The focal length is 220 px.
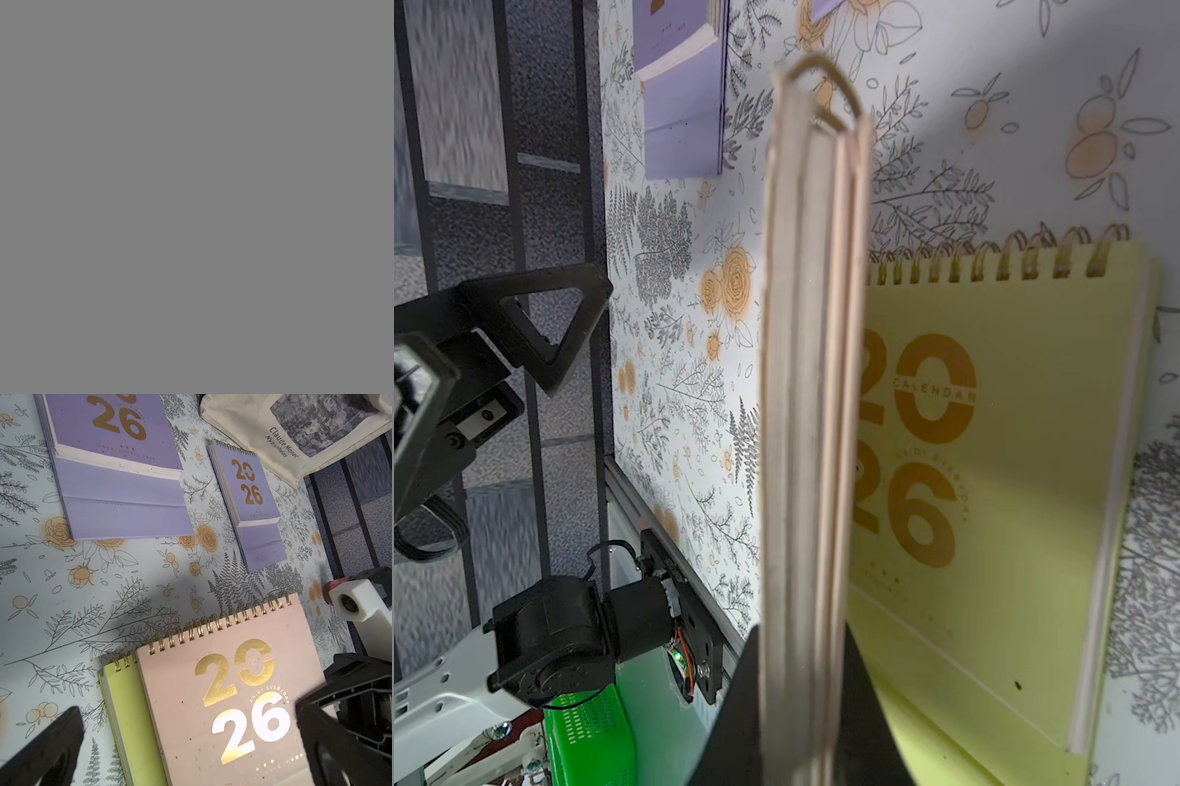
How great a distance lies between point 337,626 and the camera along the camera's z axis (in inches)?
23.06

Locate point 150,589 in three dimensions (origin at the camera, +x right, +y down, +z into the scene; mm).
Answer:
(-50, 0, 243)

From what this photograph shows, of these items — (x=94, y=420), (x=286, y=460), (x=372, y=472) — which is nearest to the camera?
(x=94, y=420)

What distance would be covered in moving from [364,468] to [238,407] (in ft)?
1.498

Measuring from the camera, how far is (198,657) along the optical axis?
0.587ft

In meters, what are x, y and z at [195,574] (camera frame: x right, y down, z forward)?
(-0.001, -0.018, 0.294)

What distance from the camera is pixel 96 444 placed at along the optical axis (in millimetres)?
224

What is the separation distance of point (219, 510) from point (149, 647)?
26.4 cm

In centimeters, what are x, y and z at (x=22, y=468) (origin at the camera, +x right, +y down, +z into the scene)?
(-14.8, -9.7, 18.5)

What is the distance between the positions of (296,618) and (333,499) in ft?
2.127

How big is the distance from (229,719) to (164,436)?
0.315 meters

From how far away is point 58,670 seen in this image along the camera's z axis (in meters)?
0.171

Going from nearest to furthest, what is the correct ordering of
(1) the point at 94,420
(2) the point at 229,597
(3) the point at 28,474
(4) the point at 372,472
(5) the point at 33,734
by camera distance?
(5) the point at 33,734
(3) the point at 28,474
(1) the point at 94,420
(2) the point at 229,597
(4) the point at 372,472

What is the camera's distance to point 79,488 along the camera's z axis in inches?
8.30

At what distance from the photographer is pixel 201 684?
6.96 inches

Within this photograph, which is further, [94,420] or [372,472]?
[372,472]

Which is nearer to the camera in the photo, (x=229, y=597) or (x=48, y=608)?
(x=48, y=608)

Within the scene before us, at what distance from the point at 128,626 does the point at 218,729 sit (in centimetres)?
11.5

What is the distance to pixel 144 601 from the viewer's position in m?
0.235

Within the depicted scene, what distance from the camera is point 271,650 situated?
0.194 metres

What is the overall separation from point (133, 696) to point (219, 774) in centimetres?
8.6

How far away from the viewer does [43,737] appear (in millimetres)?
75

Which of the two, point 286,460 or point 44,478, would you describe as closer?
point 44,478
